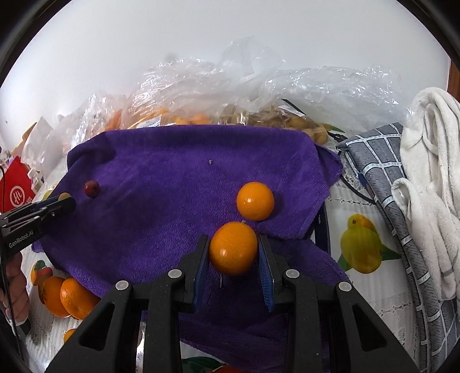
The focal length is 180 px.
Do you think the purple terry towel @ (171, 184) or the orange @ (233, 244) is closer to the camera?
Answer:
orange
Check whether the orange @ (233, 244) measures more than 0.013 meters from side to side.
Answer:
yep
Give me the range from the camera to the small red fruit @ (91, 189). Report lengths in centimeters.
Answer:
17.3
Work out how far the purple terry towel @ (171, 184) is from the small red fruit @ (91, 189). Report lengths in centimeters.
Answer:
11.5
